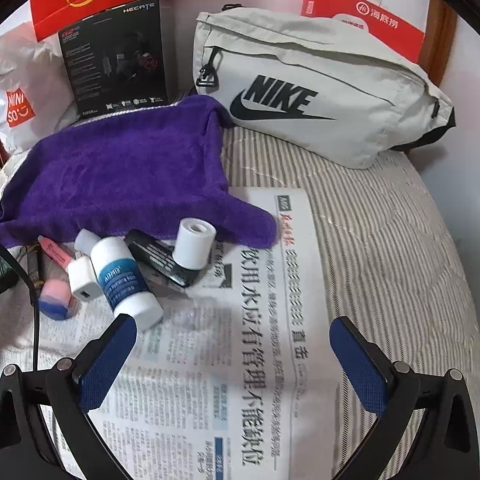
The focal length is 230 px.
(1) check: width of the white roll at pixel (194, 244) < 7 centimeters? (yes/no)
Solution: Yes
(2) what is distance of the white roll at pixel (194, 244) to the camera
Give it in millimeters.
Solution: Roughly 170 millimeters
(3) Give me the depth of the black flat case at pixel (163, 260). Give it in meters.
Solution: Roughly 0.184 meters
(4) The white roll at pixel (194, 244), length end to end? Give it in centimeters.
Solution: Roughly 4.1 centimeters
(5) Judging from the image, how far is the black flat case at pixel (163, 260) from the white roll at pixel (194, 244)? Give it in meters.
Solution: Roughly 0.036 meters
